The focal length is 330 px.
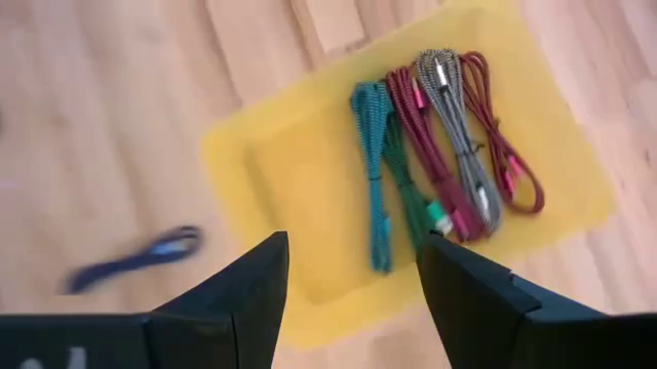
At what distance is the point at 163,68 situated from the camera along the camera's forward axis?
32.8 centimetres

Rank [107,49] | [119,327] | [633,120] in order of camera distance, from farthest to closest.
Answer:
[107,49] > [633,120] > [119,327]

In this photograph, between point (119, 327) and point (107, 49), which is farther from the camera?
point (107, 49)

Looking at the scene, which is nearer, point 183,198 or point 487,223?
point 487,223

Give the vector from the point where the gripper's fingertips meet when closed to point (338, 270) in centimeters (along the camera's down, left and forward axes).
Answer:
(5.7, 0.0, 20.0)

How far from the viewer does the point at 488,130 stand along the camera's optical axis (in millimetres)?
288

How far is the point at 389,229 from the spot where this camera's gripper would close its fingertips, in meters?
0.20

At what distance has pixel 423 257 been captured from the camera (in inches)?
3.99

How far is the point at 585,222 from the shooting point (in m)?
0.29

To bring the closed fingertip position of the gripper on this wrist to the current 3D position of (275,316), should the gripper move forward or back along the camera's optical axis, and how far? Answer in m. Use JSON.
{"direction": "back", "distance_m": 0.025}

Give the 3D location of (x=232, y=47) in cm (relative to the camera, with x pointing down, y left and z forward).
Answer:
(-13.7, 9.1, 32.0)

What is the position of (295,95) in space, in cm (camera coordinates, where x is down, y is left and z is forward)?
(-8.8, 3.0, 31.3)

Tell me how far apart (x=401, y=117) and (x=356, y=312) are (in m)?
0.18

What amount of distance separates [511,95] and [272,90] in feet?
0.71

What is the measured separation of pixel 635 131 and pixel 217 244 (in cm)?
39.0

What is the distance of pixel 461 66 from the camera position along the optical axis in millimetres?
293

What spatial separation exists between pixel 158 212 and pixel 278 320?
0.28m

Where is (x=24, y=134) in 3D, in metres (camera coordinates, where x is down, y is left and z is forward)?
(-0.058, 0.319, 0.346)

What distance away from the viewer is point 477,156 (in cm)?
28.5

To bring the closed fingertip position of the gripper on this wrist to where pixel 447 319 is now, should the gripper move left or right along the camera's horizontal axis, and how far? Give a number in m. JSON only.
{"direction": "right", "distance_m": 0.021}

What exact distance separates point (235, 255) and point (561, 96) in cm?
33.0

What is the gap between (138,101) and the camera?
33.1 cm

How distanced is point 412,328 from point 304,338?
0.333 feet

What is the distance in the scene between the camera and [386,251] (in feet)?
0.97

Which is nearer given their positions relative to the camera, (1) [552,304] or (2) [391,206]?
(1) [552,304]

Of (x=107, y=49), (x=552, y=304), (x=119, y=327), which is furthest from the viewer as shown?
(x=107, y=49)

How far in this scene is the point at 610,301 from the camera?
288 millimetres
